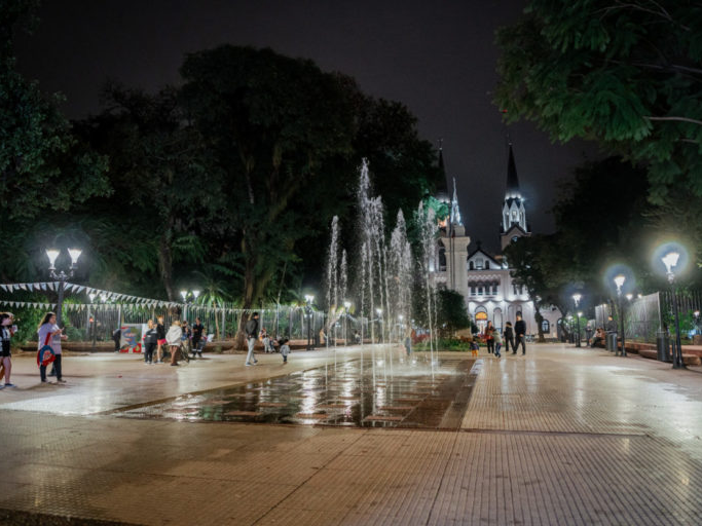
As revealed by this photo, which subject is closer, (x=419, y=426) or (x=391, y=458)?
(x=391, y=458)

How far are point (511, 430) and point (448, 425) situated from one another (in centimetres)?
80

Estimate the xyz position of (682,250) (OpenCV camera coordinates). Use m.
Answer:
(15.04, -0.58, 23.92)

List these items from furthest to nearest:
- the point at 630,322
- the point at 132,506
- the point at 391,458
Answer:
the point at 630,322 > the point at 391,458 > the point at 132,506

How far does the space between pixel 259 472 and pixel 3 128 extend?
12.0 metres

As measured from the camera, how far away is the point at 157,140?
26.4 m

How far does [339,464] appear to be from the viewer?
16.6 ft

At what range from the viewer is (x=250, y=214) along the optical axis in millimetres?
28886

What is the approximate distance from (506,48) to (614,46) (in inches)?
77.3

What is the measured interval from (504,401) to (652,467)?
441 centimetres

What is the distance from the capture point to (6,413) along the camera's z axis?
806cm

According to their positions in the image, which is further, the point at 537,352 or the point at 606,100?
the point at 537,352

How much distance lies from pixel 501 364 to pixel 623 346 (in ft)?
27.5

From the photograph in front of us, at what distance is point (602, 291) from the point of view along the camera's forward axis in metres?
42.1

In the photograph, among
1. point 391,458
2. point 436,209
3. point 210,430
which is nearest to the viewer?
point 391,458

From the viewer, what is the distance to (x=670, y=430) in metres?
6.44

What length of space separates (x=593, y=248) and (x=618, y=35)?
1348 inches

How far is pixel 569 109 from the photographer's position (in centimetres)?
821

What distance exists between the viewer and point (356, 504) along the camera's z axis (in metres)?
3.97

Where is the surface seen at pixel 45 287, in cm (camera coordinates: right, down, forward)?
(-1326, 105, 2345)

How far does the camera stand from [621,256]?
117 feet

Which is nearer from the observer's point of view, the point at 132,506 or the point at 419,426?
the point at 132,506

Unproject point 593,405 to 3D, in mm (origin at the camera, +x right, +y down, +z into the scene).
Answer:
(3962, 2325, 8647)
